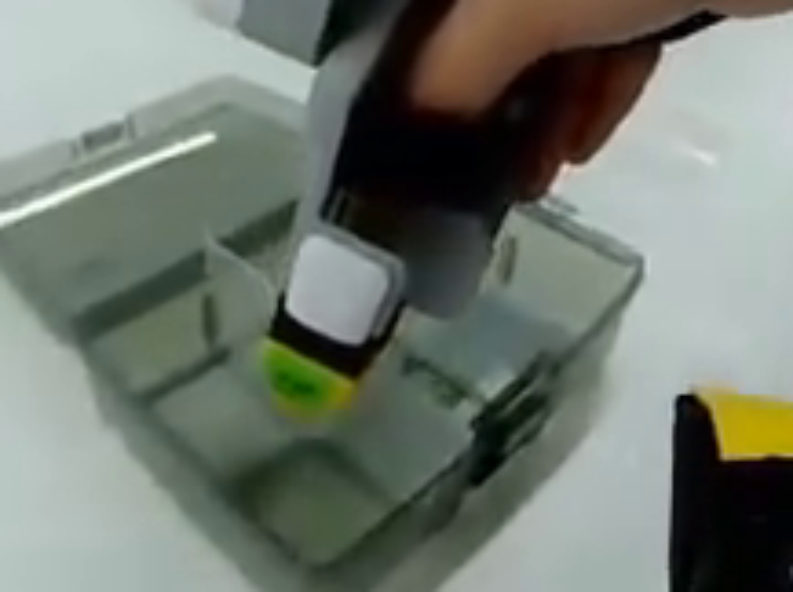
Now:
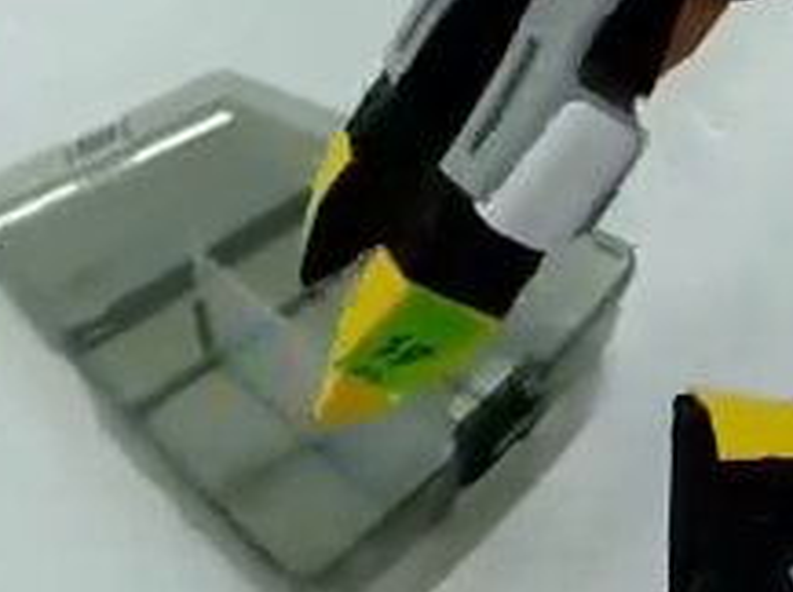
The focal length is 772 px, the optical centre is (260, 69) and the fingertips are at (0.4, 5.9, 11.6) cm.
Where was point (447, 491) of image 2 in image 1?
[456, 490]
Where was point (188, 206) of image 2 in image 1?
[195, 203]
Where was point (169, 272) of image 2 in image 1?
[178, 264]
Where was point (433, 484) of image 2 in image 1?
[441, 482]
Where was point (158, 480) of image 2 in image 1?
[166, 471]
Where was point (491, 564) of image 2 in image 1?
[500, 563]
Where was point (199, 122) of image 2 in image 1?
[205, 125]
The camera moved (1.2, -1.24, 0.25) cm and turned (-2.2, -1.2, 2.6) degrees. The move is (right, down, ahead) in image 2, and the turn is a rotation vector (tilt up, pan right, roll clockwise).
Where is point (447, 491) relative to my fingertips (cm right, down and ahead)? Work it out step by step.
In image 1: (456, 490)
Lens distortion: too large to triangulate
Depth by eye ≈ 18.9 cm
Right of the camera ≈ 5.3 cm
Down from the camera ≈ 11.9 cm
From the fingertips = (right, down, depth) − fingertips = (5.3, 11.9, 18.9) − (0.4, 5.9, 11.6) = (4.9, 6.0, 7.3) cm
Would closing now pinch that exact spot? no
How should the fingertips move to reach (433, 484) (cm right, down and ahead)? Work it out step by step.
In image 1: (441, 482)
Lens distortion: too large to triangulate
Depth by eye ≈ 17.8 cm
Right of the camera ≈ 4.5 cm
Down from the camera ≈ 10.9 cm
From the fingertips = (right, down, depth) − fingertips = (4.5, 10.9, 17.8) − (0.4, 5.9, 11.6) = (4.1, 5.0, 6.2) cm
Would closing now pinch that exact spot? no
